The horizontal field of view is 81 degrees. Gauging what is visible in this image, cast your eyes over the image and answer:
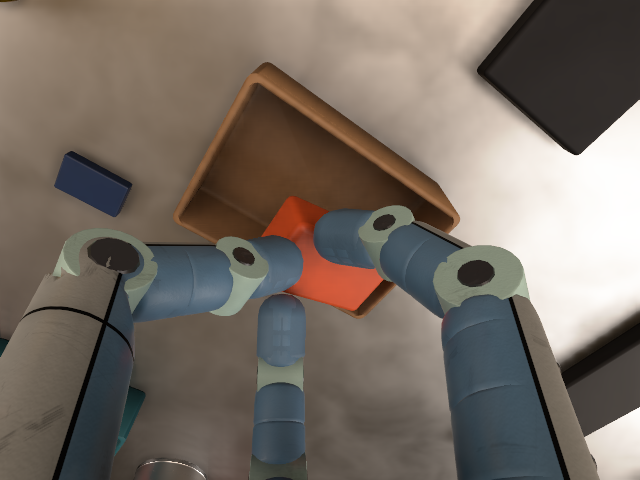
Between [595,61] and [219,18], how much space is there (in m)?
0.15

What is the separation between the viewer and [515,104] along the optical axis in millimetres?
155

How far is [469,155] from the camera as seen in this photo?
0.17 metres

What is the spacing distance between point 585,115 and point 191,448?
344 millimetres

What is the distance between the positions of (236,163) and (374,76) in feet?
0.24

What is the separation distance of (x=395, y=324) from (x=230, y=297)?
15.5 centimetres

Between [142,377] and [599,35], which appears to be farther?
[142,377]

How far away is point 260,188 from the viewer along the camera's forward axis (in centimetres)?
18.2

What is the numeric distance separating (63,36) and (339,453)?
326 mm

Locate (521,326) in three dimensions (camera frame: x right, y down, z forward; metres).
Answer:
(0.035, 0.015, 0.064)

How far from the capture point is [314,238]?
12.3 centimetres

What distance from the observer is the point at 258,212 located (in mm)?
188

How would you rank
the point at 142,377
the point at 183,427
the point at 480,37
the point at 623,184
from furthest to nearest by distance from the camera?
the point at 183,427, the point at 142,377, the point at 623,184, the point at 480,37

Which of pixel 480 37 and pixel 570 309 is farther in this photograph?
pixel 570 309

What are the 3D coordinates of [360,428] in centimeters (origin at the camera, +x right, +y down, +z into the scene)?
(3.1, 14.6, 29.0)

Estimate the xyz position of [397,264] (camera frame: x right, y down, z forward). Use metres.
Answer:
(0.020, 0.006, 0.094)

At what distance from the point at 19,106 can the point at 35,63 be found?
0.02 meters

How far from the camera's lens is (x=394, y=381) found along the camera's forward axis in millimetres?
261

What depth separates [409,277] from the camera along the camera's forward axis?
9.0cm

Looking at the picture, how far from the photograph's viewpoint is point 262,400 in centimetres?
12.8

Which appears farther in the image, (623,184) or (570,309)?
(570,309)

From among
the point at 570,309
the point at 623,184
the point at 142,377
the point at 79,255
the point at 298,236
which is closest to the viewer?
the point at 79,255

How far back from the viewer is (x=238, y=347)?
0.799 ft
